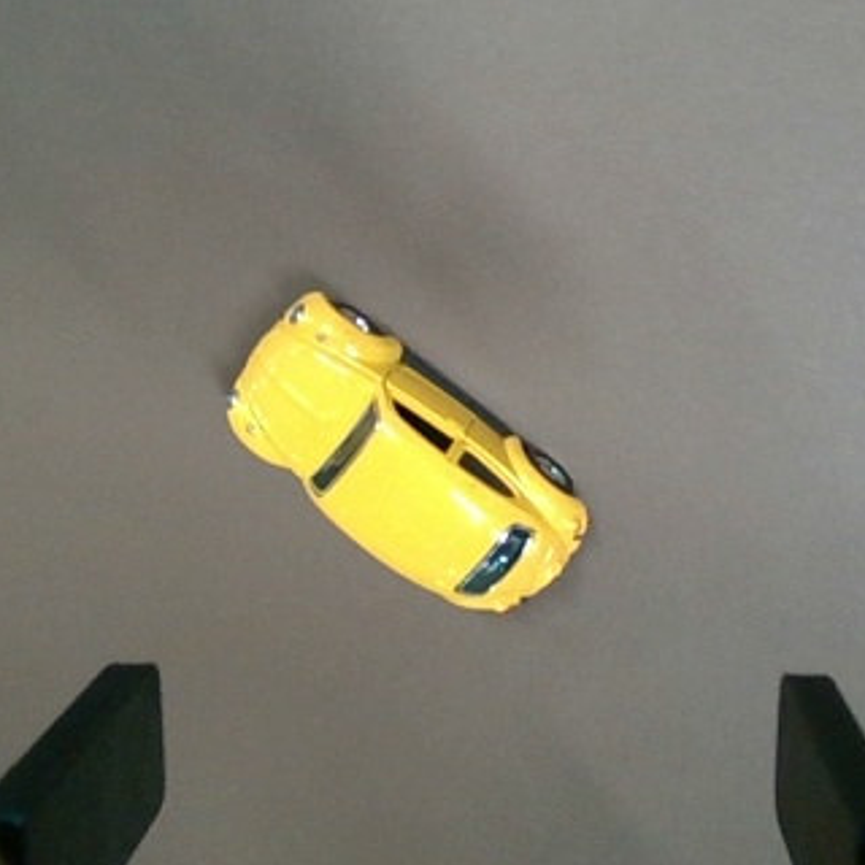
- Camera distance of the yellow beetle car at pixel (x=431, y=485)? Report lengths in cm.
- Around 26.8 centimeters.
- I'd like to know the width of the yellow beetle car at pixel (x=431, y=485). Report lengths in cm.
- Around 5.1 centimeters.
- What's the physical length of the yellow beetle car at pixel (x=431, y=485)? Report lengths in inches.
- Around 4.0 inches.
